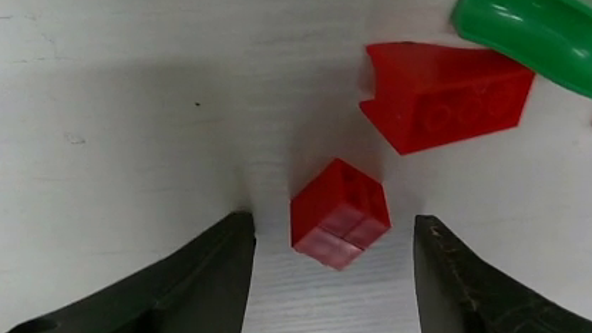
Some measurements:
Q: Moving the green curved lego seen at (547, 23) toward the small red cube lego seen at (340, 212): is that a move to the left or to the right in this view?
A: left
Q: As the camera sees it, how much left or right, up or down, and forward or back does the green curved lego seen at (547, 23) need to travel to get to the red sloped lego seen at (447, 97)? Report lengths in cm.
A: left by 1.9 cm, down by 1.4 cm and forward by 0.5 cm
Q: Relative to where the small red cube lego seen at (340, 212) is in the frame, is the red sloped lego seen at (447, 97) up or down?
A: up
